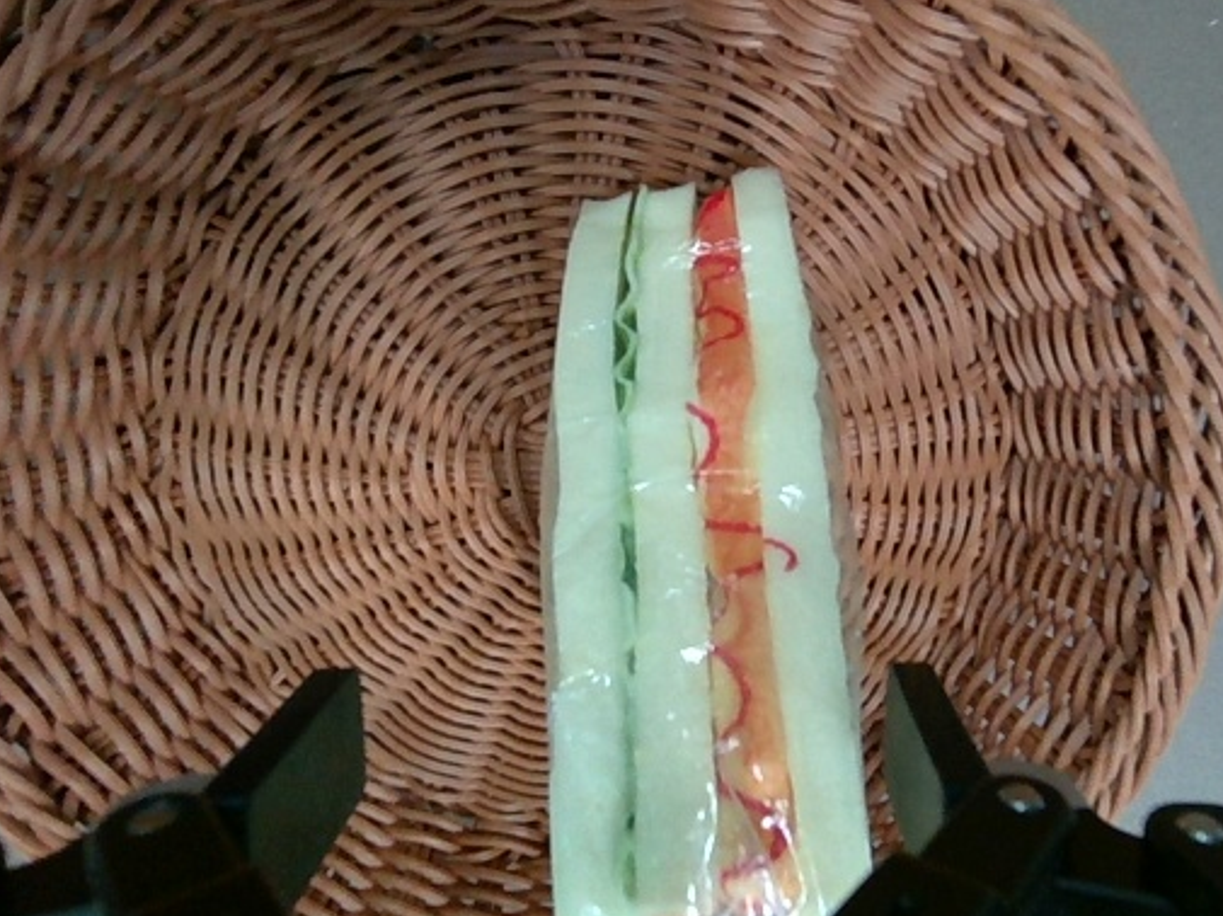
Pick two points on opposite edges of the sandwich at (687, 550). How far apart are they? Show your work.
Actual size ≈ 5.2 cm
Opposite edges: (546, 554), (842, 547)
Apparent size = √((842 - 546)² + (554 - 547)²) = 296 px
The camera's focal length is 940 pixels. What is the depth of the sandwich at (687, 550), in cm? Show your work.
Distance from the camera = focal length × actual size / apparent size = 940 × 5.2 / 296 = 16.5 cm
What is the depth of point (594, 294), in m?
0.20
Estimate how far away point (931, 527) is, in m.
0.24
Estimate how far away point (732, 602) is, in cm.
15.4
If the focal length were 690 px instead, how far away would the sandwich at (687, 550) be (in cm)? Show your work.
Distance from the camera = focal length × actual size / apparent size = 690 × 5.2 / 296 = 12.1 cm
